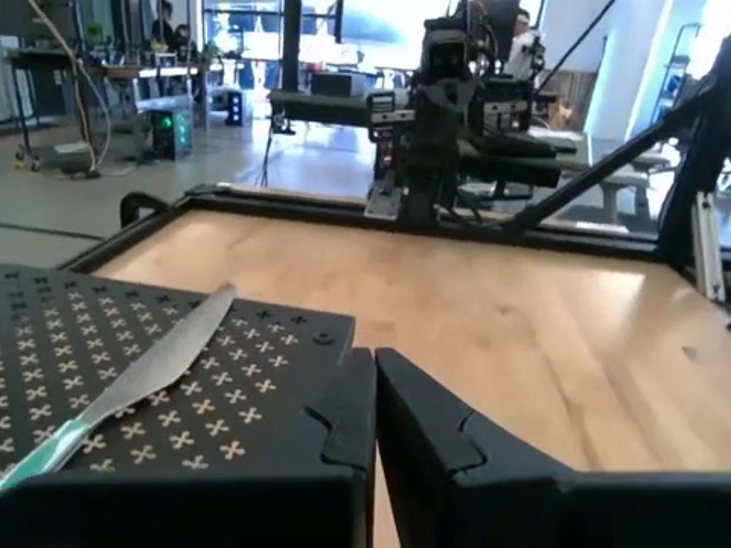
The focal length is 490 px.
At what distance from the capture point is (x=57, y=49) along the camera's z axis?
404.0 cm

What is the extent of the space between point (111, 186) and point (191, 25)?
2.147 metres

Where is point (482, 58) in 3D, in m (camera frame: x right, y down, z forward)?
(0.133, -0.248, 0.581)

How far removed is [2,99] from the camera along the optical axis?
16.569ft

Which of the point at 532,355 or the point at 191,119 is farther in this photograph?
the point at 191,119

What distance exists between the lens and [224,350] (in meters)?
0.187

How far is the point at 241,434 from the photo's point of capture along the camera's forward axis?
14.6cm

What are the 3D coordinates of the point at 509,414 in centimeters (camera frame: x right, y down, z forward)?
(11.0, 10.8, 38.7)

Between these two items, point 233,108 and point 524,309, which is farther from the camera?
point 233,108

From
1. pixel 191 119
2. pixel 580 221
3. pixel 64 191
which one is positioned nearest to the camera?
pixel 580 221

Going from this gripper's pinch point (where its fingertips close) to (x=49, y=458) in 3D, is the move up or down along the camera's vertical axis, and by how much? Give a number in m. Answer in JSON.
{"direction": "down", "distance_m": 0.029}

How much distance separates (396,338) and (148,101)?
5248 mm

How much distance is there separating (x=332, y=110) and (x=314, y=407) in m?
1.202

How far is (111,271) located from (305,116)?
81.7 centimetres

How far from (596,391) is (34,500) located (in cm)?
45.7

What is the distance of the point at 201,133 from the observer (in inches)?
234.51

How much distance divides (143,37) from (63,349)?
554.9 centimetres

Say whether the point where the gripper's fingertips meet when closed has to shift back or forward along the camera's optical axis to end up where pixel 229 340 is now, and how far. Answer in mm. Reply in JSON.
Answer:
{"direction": "forward", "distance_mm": 86}

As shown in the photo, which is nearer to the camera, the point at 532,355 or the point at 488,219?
the point at 532,355

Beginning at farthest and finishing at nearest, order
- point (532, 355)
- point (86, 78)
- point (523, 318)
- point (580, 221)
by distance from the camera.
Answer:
1. point (86, 78)
2. point (580, 221)
3. point (523, 318)
4. point (532, 355)

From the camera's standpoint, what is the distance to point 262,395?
6.47 inches

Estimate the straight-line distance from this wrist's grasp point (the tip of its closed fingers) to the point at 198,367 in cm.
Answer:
9.1

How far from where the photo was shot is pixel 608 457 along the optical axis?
35.6 centimetres

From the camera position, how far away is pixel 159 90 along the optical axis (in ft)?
16.613

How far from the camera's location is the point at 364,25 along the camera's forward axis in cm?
114.0

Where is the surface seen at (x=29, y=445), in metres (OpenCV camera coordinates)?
(-0.096, 0.049, 0.132)

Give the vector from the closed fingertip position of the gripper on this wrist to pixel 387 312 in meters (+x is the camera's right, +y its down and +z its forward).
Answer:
(0.021, 0.021, 0.411)
